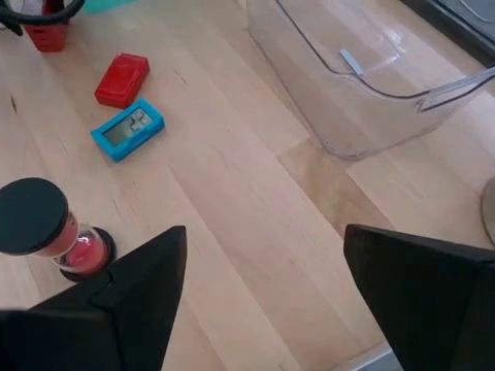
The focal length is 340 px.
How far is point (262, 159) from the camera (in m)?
0.328
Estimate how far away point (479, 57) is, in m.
0.398
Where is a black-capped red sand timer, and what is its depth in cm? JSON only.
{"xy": [30, 225], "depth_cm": 18.9}
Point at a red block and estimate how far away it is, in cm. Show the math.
Position in the image: (120, 86)
Edge pixels: (106, 72), (139, 89)
Span in the image = sqrt((139 - 106)**2 + (89 - 72)**2) = 37 px
Real span ~ 3.8 cm
Depth = focal length * real span / span in the image = 340 * 3.8 / 37 = 34.9 cm
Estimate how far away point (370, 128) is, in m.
0.350
